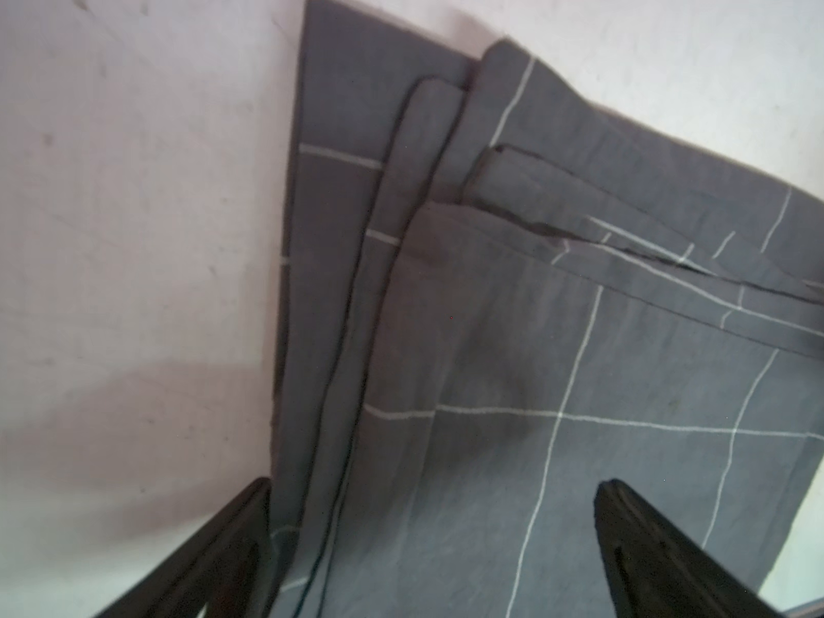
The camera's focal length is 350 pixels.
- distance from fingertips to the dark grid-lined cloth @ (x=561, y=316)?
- ~6.2 cm
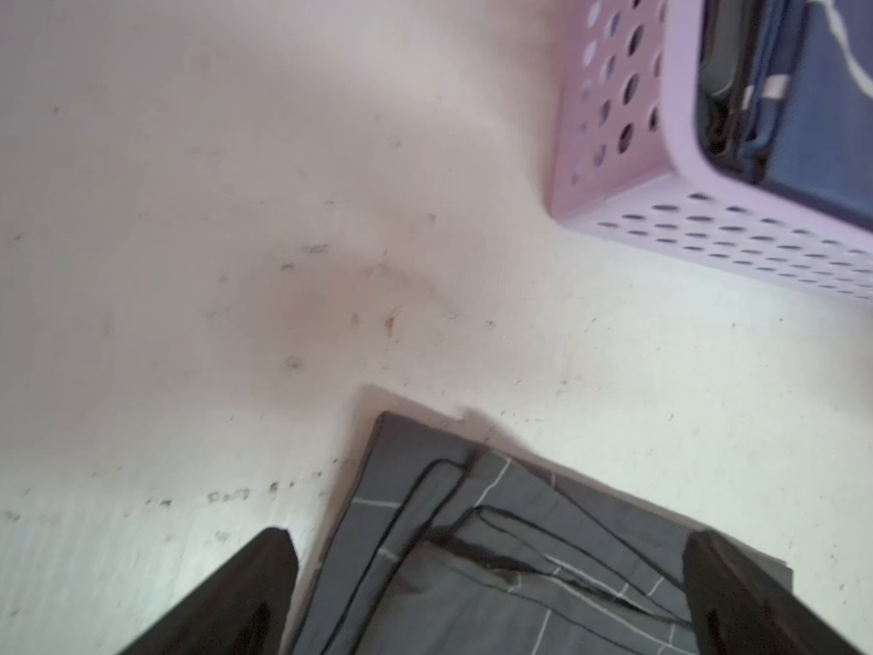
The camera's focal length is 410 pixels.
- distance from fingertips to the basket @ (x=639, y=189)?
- ~9.8 cm
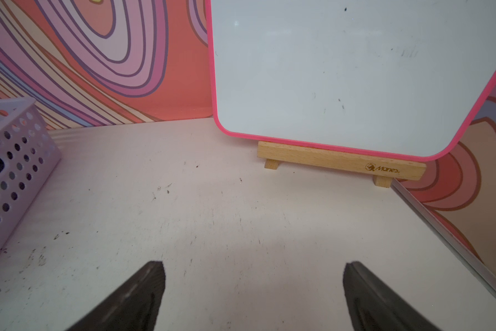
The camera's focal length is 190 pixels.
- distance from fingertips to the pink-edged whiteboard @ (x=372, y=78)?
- ~20.5 cm
